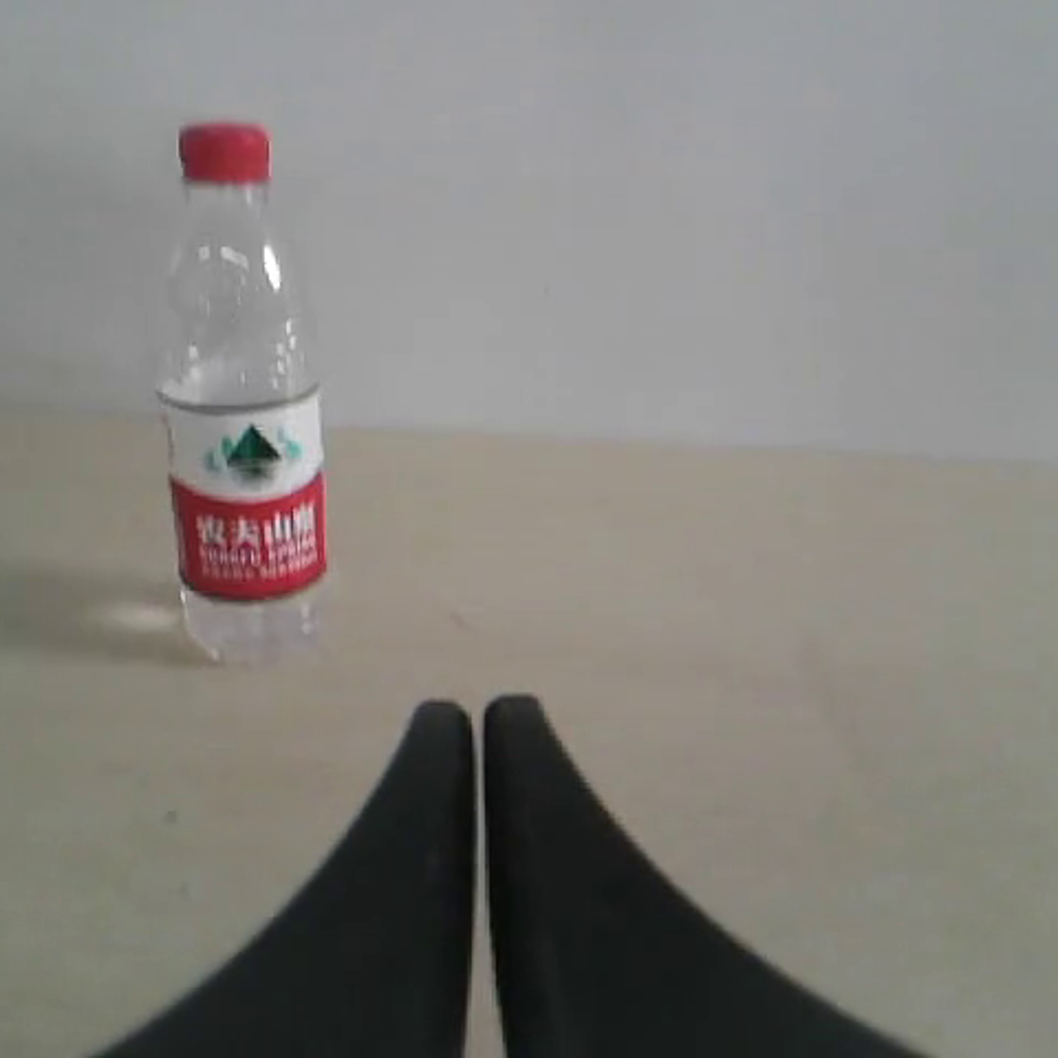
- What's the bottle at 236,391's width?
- 6 centimetres
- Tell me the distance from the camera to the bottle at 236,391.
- 43 centimetres
